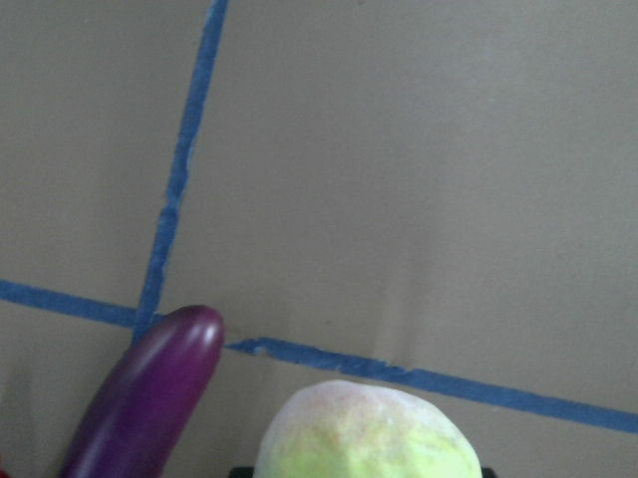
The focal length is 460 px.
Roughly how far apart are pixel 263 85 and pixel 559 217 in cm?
16.3

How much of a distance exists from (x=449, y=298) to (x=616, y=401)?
0.315ft

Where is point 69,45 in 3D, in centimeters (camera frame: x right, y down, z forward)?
(-12.6, -9.7, 23.1)

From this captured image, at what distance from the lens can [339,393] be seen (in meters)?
0.171

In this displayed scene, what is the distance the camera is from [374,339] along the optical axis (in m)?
0.223

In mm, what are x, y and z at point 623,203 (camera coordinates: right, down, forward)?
(154, -17, 232)

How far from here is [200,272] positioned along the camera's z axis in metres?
0.224

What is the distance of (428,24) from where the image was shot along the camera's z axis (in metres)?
0.237

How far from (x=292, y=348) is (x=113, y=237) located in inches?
4.04

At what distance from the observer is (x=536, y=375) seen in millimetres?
223

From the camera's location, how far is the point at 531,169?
0.232 meters

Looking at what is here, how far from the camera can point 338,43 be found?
23.5 centimetres

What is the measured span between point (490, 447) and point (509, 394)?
0.027 m

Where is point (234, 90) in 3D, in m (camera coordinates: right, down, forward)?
(-0.042, -0.074, 0.231)

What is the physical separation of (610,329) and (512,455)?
0.079m

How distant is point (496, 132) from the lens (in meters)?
0.233

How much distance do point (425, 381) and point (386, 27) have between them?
17.9 cm

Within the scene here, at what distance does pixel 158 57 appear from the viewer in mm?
232
